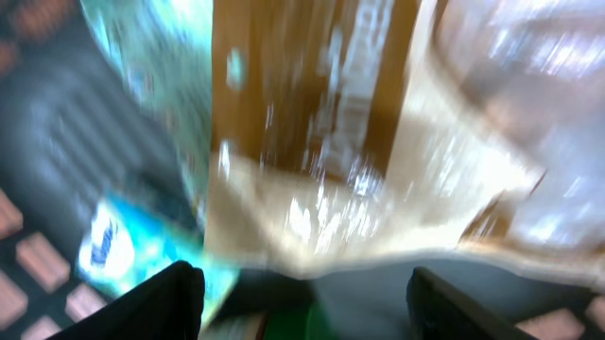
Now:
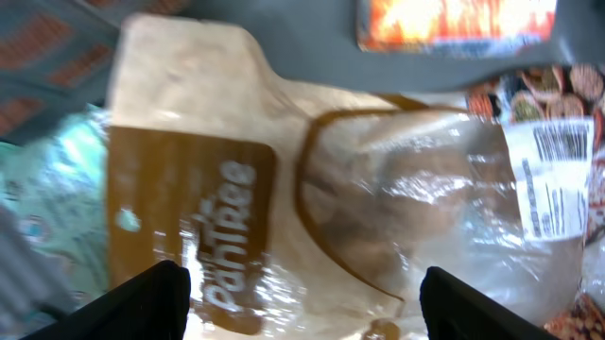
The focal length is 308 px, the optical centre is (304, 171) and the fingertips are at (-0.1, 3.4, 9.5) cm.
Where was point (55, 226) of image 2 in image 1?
[156, 77]
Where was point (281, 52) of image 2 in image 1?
out of view
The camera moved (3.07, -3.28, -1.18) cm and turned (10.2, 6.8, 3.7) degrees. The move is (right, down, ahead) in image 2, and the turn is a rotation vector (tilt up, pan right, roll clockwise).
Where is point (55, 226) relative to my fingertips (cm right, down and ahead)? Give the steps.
In image 1: (156, 77)
Lens distortion: small
Without the rotation = (156, 77) rotated by (-10.2, -6.8, -3.7) degrees = (110, 141)
Shift in y = 141 - 226 = -85 px
Pixels from centre = 141 - 171 = -30 px
Depth = (focal length * move down - pixels from centre * move ahead) / shift = (308 * (-3.28) - (-30) * (-1.18)) / (-85) = (-1010.24 - 35.4) / (-85) = -1045.64 / (-85) = 12.3 cm
Right of the camera ≈ -10.1 cm
Down from the camera ≈ 2.3 cm
Offset = (right, down, depth) - fingertips = (-10.1, 2.3, 12.3) - (-0.1, 3.4, 9.5) = (-10.0, -1.1, 2.8) cm
Between the fingers? no
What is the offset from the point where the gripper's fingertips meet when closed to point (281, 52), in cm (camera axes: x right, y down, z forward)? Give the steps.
In image 1: out of view, so can't triangulate
Depth by eye ≈ 14.2 cm
Right of the camera = (x - centre x) * depth / focal length = (281 - 304) * 14.2 / 308 = -1.1 cm
Down from the camera = (y - centre y) * depth / focal length = (52 - 171) * 14.2 / 308 = -5.5 cm
Offset = (right, down, depth) - fingertips = (-1.1, -5.5, 14.2) - (-0.1, 3.4, 9.5) = (-1.0, -8.9, 4.7) cm
Between the fingers? no
